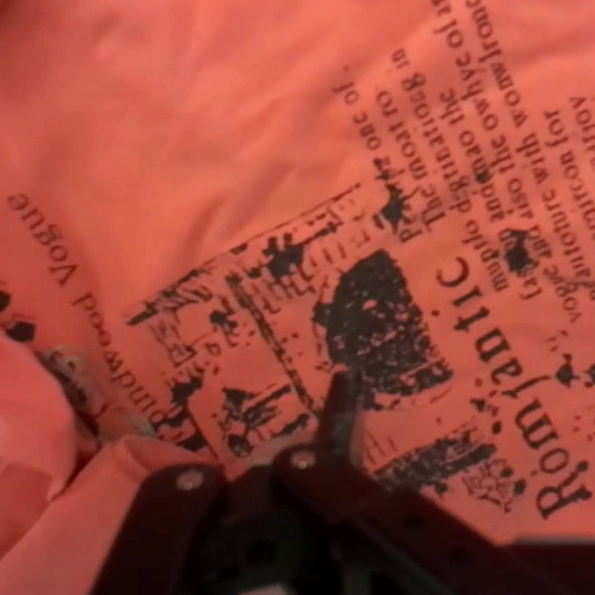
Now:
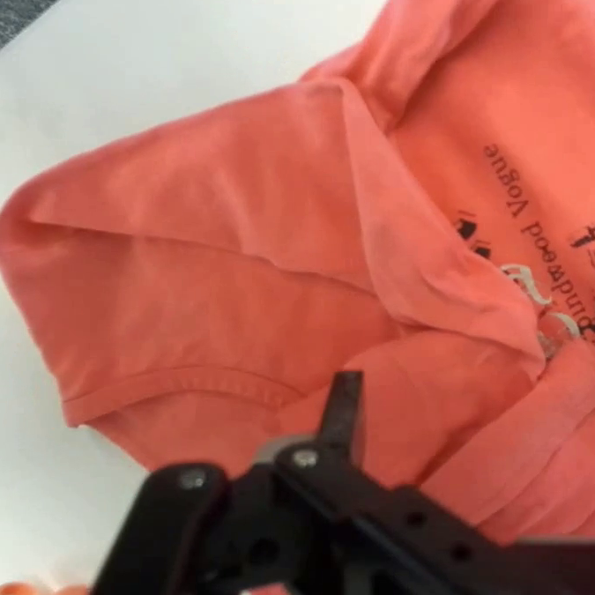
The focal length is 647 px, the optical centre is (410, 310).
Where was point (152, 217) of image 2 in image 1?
out of view
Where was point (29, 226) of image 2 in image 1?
out of view
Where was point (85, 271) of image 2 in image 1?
out of view
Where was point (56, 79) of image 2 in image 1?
out of view
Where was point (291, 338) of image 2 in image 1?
out of view
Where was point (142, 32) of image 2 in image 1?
out of view
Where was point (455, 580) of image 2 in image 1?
on the gripper
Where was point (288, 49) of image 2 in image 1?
out of view
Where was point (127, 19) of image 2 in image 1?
out of view
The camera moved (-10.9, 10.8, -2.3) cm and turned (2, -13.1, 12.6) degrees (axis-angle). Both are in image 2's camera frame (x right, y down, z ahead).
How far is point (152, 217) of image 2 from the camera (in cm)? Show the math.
In image 1: out of view, so can't triangulate
Estimated depth ≈ 28.8 cm
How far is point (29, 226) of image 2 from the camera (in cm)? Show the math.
In image 1: out of view, so can't triangulate
Estimated depth ≈ 28.6 cm
